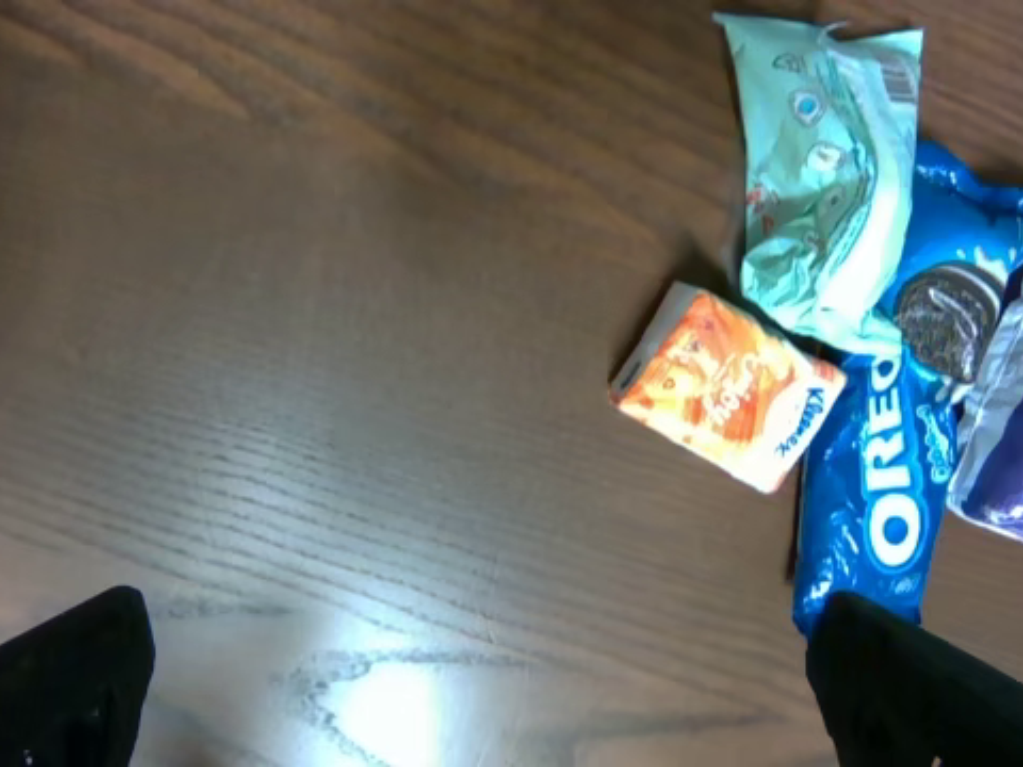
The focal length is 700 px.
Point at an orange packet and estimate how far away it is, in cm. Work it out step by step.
Position in the image: (719, 384)
Edge pixels: (643, 338), (810, 437)
Size in the image = √((810 - 643)² + (437 - 338)²) = 194 px
Physical size ≈ 7.2 cm
Depth = focal length · physical size / size in the image = 700 · 7.2 / 194 = 26.0 cm
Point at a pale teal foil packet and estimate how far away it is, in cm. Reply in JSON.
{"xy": [827, 88], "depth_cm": 22.4}
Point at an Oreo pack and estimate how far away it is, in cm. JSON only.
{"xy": [881, 450], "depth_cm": 26.4}
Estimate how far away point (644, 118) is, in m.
0.26
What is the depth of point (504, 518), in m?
0.28
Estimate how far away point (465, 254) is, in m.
0.27
